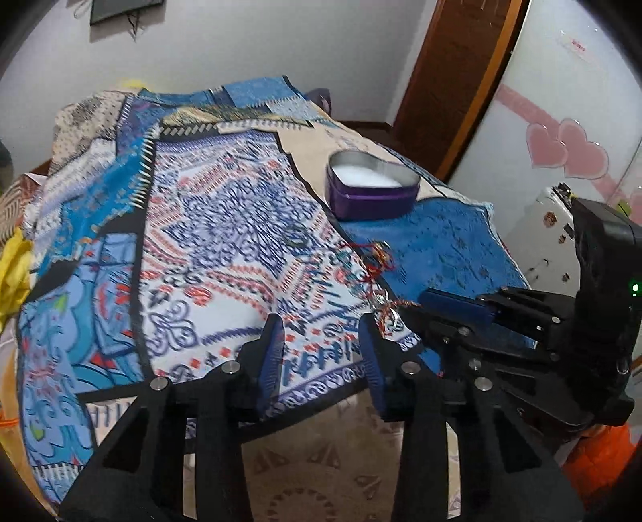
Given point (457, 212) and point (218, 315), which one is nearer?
point (218, 315)

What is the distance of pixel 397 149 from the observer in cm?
184.8

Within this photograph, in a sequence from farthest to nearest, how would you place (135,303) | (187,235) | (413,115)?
(413,115) → (187,235) → (135,303)

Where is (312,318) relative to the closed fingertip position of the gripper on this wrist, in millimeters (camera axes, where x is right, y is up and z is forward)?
(-5, -2, 17)

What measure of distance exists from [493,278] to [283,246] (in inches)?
7.98

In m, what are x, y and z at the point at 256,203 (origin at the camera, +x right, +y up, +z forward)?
(-0.060, 0.051, 0.218)

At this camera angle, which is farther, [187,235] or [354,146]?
[354,146]

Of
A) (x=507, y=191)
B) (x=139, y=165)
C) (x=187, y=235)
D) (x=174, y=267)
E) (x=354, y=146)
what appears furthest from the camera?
(x=507, y=191)

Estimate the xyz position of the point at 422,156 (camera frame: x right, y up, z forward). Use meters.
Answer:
(0.852, 0.861, 1.833)

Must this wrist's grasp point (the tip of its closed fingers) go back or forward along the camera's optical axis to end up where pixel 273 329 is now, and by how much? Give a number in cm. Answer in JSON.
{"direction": "back", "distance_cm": 2.4}

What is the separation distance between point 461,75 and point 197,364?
208.3 cm

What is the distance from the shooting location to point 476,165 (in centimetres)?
99.0

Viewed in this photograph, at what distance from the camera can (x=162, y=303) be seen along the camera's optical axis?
11.0 cm

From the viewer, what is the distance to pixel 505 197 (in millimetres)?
910

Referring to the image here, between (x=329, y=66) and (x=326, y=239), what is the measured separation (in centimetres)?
169.8

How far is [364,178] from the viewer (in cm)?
25.2

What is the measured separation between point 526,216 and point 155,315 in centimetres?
97.8

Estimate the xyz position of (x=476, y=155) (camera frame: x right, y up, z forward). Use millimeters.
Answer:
(763, 513, 968)

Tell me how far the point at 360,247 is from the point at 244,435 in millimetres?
164

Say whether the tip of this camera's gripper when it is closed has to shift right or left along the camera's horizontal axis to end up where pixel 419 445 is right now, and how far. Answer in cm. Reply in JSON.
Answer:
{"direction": "right", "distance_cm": 2.4}

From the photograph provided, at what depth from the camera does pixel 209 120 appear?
0.928 feet

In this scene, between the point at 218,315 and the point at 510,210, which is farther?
the point at 510,210

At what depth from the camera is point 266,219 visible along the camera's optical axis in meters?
0.205

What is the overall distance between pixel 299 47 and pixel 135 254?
1.611m

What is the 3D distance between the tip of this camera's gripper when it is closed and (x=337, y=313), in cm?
2.8

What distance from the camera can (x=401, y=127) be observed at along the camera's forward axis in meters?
1.915

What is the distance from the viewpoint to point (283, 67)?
116.9 centimetres
